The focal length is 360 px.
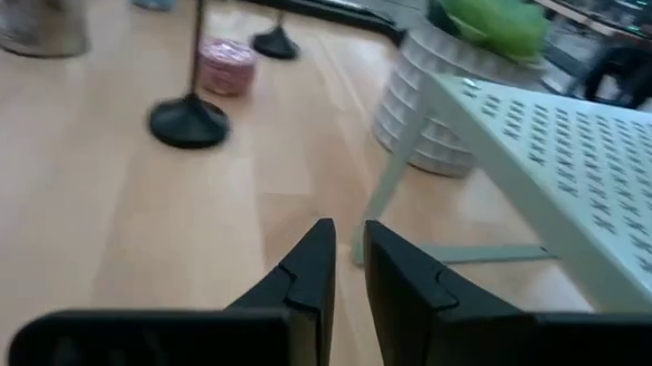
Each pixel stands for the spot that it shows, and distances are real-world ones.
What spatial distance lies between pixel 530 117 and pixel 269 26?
484 mm

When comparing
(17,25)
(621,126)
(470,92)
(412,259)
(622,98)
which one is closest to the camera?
(412,259)

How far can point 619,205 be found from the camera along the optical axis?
13.6cm

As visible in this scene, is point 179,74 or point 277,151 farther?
point 179,74

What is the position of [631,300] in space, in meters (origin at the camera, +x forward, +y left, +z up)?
(0.104, -0.086, -0.033)

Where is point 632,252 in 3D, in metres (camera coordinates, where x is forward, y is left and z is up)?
(0.114, -0.095, -0.022)

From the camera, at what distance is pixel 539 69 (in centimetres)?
30.5

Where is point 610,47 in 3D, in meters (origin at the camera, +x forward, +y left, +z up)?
(2.694, -2.109, 1.007)

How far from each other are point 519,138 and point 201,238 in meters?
0.19

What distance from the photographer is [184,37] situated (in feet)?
1.47

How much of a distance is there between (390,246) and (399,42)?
0.67 m

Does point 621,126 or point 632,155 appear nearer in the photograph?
point 632,155

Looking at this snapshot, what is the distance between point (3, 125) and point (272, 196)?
200 mm

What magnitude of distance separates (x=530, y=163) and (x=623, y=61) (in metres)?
3.76

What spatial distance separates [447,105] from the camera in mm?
176

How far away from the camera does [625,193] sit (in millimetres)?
147

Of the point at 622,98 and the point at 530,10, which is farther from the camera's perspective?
the point at 622,98

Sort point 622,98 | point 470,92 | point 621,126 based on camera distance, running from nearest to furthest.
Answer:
point 470,92 < point 621,126 < point 622,98

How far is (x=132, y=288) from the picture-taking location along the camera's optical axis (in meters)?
0.20

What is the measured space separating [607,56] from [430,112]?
3.50 m

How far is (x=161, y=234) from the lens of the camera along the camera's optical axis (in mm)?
226

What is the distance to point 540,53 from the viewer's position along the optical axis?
29.4 centimetres

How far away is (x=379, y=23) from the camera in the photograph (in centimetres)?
70.6
